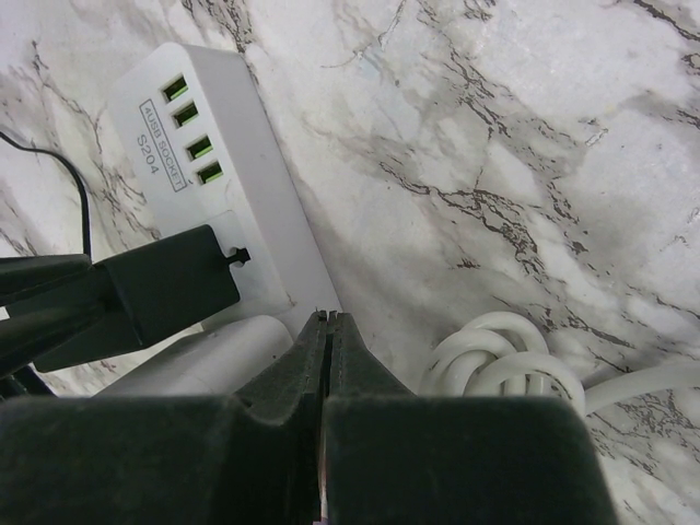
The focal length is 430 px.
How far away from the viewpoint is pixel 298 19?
155mm

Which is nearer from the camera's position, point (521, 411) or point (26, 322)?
point (521, 411)

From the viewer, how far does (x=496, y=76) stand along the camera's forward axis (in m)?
0.134

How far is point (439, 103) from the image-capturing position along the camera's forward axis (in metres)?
0.144

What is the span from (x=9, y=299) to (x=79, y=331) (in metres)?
0.020

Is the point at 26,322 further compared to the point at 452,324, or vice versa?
the point at 452,324

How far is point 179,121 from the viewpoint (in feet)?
0.511

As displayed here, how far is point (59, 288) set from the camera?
0.423 ft

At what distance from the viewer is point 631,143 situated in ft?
0.408

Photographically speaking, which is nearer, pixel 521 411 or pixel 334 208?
pixel 521 411

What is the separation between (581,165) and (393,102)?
0.065 m

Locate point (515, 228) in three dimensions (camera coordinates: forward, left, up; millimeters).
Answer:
(145, -55, 13)

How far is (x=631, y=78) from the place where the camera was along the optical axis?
12.0cm

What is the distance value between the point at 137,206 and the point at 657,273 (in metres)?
0.226

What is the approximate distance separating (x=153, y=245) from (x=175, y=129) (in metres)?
0.046

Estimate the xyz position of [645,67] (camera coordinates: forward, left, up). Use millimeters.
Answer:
(118, -82, 55)

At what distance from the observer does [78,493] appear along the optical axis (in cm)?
3.0
